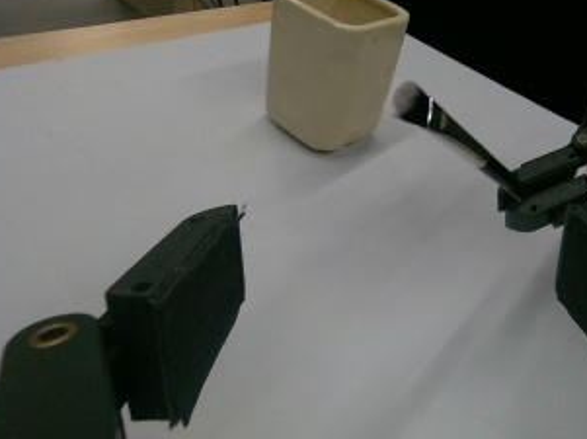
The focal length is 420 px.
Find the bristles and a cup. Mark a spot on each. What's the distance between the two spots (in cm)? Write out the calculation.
Bristles: pixel (412, 100), depth: about 11.9 cm
Cup: pixel (334, 63), depth: about 28.8 cm
Offset in the image plane: about 7.4 cm
Depth offset = 28.8 - 11.9 = 16.9 cm
Total distance = sqrt(offset in the image plane^2 + depth offset^2) = sqrt(7.4^2 + 16.9^2) = 18.4 cm
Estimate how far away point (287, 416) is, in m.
0.198
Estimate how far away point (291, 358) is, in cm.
21.9
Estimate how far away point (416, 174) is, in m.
0.356
